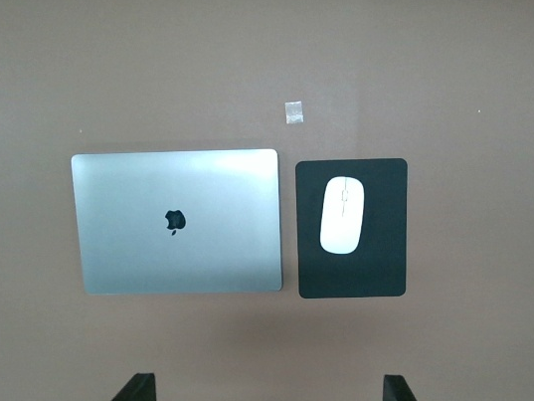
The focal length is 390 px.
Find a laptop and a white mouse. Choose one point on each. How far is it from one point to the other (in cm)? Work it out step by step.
Laptop: at (186, 221), depth ≈ 56.6 cm
White mouse: at (343, 206), depth ≈ 56.9 cm
Offset across the image ≈ 23.2 cm
Depth offset = 56.9 - 56.6 = 0.3 cm
Distance = √(offset across the image² + depth offset²) = √(23.2² + 0.3²) = 23.2 cm
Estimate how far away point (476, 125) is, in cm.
55.0
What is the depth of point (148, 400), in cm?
14.6
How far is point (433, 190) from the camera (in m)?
0.564
